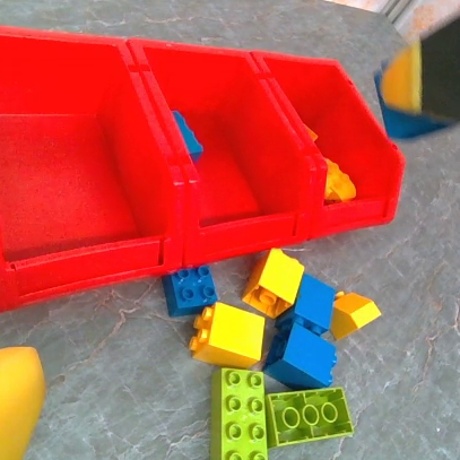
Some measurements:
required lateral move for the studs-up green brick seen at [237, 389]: left
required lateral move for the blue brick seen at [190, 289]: left
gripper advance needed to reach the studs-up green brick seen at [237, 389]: 14 centimeters
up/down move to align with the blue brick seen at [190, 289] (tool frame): down by 12 centimeters
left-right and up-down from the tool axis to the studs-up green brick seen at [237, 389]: left by 1 centimeter; down by 17 centimeters
